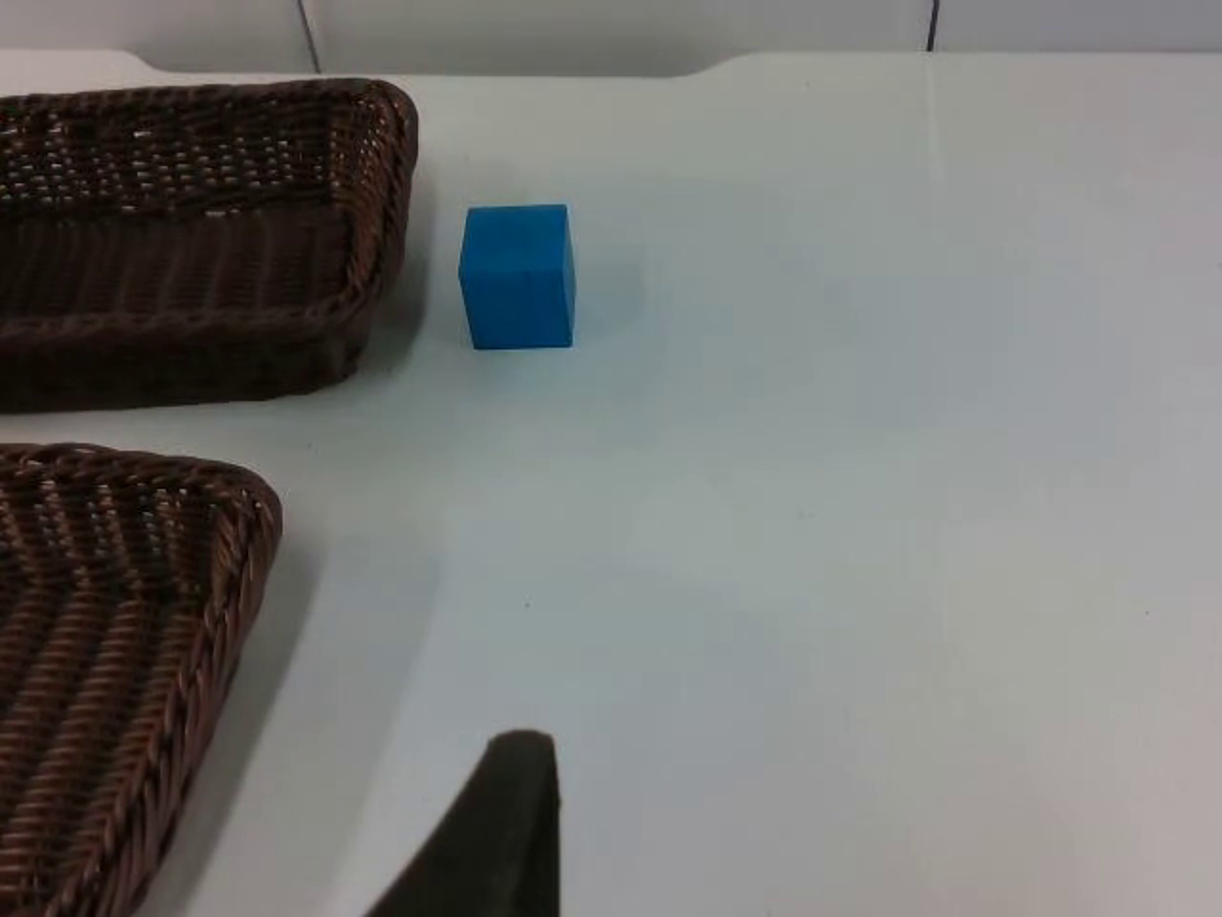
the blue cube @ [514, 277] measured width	5.4cm
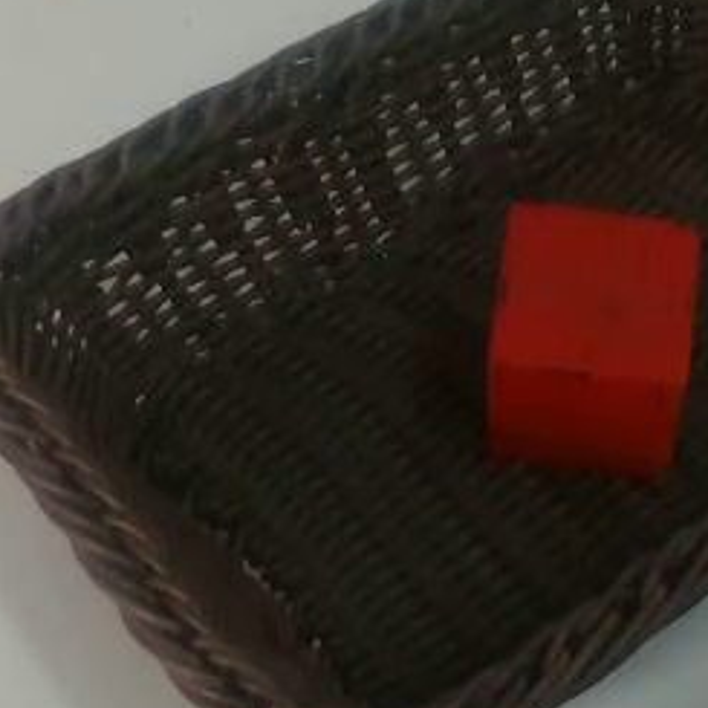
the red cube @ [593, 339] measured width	5.0cm
